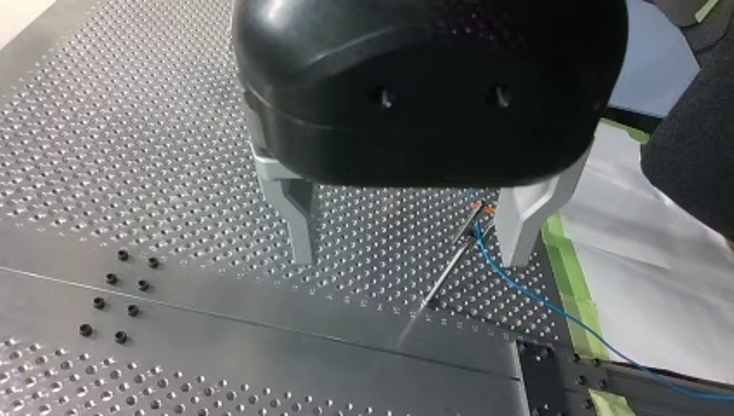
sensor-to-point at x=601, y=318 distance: 0.71 meters
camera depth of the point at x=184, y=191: 0.62 meters
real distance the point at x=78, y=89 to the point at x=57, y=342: 0.38 meters
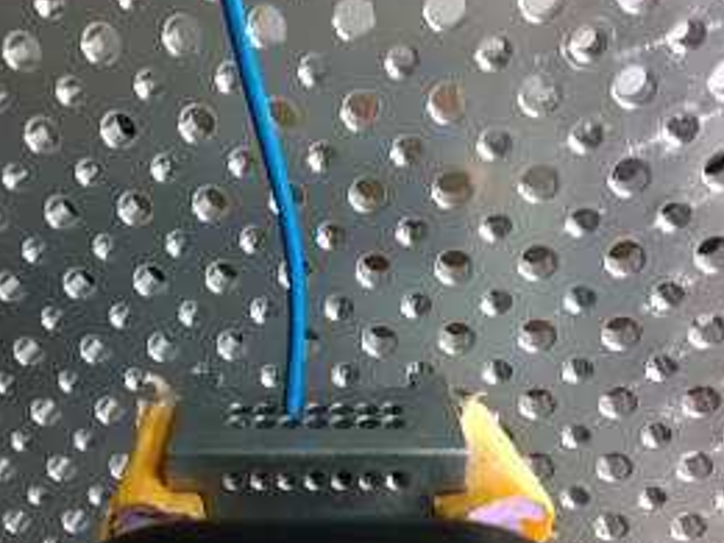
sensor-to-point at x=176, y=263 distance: 0.22 meters
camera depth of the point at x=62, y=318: 0.23 meters
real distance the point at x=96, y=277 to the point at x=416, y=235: 0.09 meters
